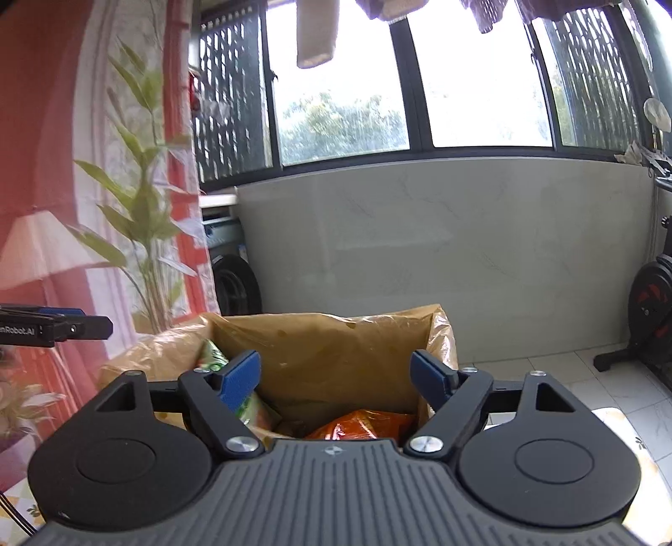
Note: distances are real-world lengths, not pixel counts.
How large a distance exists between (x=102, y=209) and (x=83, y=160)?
11.7 cm

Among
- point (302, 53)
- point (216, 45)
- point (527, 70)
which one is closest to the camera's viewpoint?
point (302, 53)

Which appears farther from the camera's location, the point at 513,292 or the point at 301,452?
the point at 513,292

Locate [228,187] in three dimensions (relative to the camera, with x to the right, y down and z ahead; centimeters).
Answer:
(-57.0, -48.8, 158.8)

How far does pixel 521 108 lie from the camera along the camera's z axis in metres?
1.193

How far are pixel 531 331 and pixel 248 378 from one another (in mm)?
1604

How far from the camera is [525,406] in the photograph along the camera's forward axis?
0.209 ft

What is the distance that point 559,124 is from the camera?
3.790 feet

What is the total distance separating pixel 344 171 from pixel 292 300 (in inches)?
26.67

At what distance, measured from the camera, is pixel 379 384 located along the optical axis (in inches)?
12.50

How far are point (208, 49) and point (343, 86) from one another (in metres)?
1.002

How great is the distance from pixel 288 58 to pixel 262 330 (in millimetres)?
1611

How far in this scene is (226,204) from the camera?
1402 mm

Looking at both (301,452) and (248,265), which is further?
(248,265)

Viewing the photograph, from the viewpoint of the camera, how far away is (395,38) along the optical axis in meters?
1.241

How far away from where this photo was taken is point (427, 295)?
140.6 cm

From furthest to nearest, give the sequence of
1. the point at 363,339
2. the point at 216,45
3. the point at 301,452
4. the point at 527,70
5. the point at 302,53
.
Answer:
the point at 216,45 → the point at 527,70 → the point at 302,53 → the point at 363,339 → the point at 301,452

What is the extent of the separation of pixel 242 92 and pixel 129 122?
1205mm

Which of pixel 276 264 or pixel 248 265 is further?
pixel 276 264

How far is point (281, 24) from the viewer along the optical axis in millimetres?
1318

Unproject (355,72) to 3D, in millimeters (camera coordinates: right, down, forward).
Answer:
(110, -1042, 1344)

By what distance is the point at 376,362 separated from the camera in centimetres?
31.4

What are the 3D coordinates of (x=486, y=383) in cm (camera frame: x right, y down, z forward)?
(4.5, 3.1, 8.0)
